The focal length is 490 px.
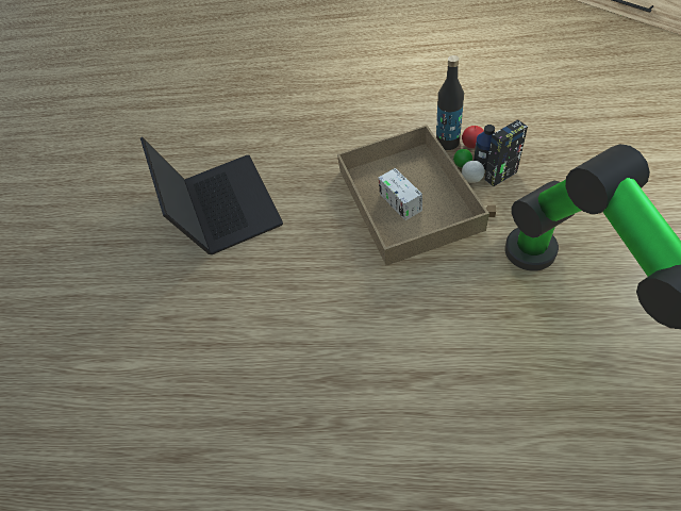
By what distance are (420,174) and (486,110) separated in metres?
0.37

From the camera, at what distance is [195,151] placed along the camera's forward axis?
67.98 inches

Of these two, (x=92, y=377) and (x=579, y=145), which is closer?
(x=92, y=377)

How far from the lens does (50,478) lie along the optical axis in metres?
1.12

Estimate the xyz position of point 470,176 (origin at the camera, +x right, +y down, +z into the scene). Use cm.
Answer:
(38.1, -23.2, 143.8)

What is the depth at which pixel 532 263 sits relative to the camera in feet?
4.12

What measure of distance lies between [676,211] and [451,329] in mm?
714

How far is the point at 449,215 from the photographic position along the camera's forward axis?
55.84 inches

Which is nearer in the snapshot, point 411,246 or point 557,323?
point 557,323

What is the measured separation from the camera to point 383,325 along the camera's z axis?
124.5cm

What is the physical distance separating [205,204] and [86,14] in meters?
1.59

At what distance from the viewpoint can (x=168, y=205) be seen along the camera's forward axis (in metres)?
1.32

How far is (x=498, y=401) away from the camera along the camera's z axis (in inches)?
43.29

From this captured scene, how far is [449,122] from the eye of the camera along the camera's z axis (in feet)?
4.88

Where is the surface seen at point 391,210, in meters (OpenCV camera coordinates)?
(0.150, -0.134, 1.457)

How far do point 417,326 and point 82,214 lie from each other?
115.0 cm

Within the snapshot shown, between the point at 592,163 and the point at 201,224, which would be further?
the point at 201,224
